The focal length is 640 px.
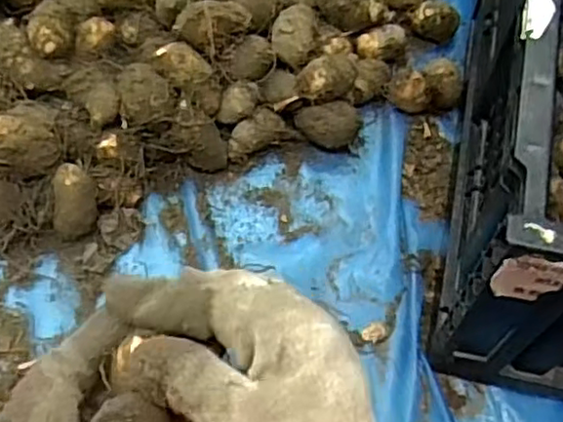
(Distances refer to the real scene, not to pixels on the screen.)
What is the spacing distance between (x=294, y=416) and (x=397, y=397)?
0.691 ft

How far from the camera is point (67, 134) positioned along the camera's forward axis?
1.581ft

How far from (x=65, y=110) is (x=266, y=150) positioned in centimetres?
16.5

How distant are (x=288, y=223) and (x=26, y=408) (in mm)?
278

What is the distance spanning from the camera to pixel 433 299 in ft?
1.601

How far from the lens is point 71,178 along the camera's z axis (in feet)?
1.481

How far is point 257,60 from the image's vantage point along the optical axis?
50.5cm

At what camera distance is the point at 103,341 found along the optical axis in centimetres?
29.5

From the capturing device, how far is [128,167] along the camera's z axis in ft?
1.587

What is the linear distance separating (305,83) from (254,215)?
11.2 cm

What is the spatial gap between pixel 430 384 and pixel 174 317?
241 millimetres

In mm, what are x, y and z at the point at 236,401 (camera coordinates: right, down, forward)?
(-19, 79, 267)

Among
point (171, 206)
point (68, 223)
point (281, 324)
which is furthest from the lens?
point (171, 206)

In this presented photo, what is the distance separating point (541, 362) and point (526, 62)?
8.10 inches

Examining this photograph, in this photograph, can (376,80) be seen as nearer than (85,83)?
No

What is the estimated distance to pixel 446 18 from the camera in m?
0.578

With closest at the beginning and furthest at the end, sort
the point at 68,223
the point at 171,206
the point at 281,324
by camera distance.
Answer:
1. the point at 281,324
2. the point at 68,223
3. the point at 171,206

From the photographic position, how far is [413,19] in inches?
23.02

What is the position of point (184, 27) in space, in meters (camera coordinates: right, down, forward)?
(-0.073, -0.139, 0.481)

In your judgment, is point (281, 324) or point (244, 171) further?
point (244, 171)

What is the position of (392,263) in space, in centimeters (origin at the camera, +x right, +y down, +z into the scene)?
(8.5, 4.0, 50.0)

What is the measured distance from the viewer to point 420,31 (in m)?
0.589
